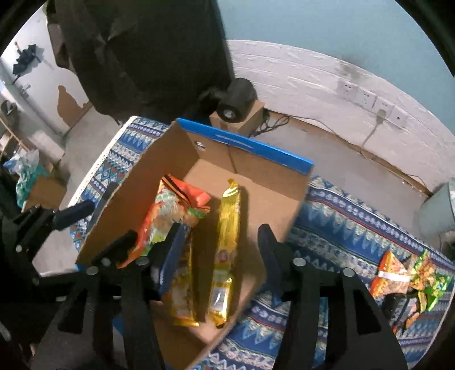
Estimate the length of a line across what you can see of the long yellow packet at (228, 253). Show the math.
Physical span ≈ 2.9 cm
Edge pixels: (215, 252), (237, 254)
Apparent span = √((237 − 215)² + (254 − 252)²) = 22 px
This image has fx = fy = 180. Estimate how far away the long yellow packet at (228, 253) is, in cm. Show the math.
Distance from the camera = focal length × physical span / apparent span = 180 × 2.9 / 22 = 23.7 cm
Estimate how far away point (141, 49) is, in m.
0.367
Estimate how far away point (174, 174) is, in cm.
32.2
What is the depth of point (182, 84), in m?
0.579
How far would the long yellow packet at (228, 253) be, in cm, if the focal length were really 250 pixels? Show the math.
Distance from the camera = focal length × physical span / apparent span = 250 × 2.9 / 22 = 33.0 cm
